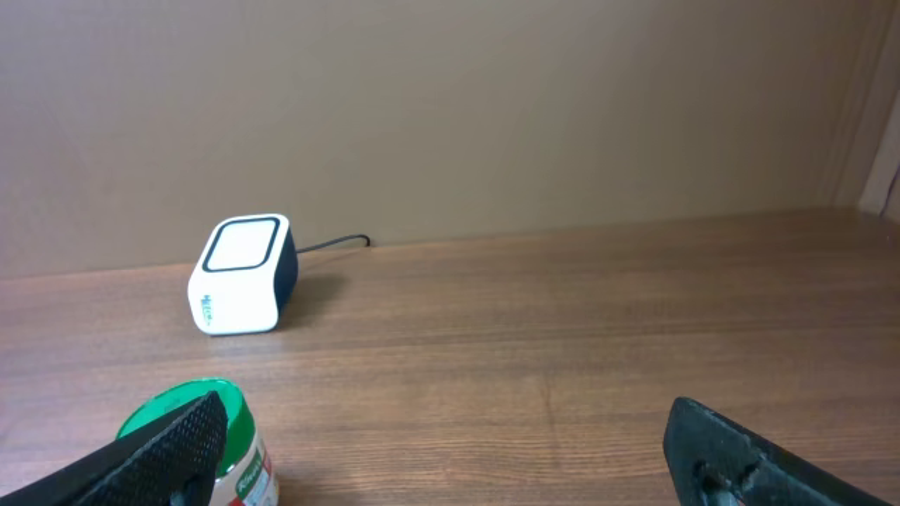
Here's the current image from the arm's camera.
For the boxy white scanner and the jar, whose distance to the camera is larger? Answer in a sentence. Between the boxy white scanner and the jar, the greater distance from the camera belongs to the boxy white scanner.
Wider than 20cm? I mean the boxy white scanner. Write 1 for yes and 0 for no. 0
